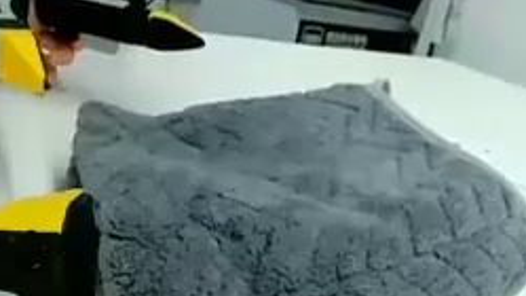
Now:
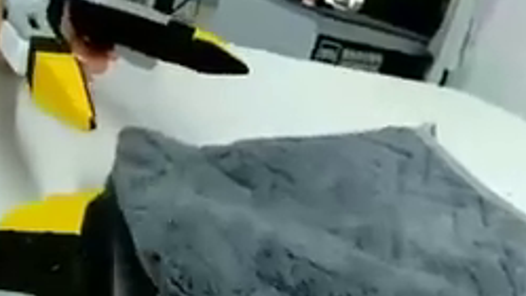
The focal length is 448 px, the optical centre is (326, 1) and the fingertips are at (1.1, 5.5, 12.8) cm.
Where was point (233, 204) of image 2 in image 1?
[179, 159]
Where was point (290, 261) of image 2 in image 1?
[219, 200]
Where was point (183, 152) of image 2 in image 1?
[139, 121]
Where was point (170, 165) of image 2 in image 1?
[124, 132]
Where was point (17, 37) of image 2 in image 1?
out of view
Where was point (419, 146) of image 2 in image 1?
[367, 100]
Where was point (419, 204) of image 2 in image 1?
[363, 151]
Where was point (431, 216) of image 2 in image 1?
[375, 162]
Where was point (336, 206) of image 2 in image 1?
[278, 155]
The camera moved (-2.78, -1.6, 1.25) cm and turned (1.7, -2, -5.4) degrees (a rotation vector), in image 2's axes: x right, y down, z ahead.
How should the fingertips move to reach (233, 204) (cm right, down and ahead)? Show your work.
Match in image 1: (179, 159)
Lens distortion: too large to triangulate
Depth: about 17.8 cm
Right of the camera: about -4.1 cm
Down from the camera: about 8.8 cm
Offset = (right, down, depth) - fingertips = (-4.1, 8.8, 17.8) - (1.1, 5.5, 12.8) = (-5.2, 3.3, 5.0) cm
Between the fingers? no
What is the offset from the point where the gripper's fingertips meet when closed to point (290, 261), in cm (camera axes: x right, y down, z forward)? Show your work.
Match in image 1: (219, 200)
Lens distortion: too large to triangulate
Depth: about 13.4 cm
Right of the camera: about -1.2 cm
Down from the camera: about 8.8 cm
Offset = (right, down, depth) - fingertips = (-1.2, 8.8, 13.4) - (1.1, 5.5, 12.8) = (-2.3, 3.3, 0.6) cm
Between the fingers? no
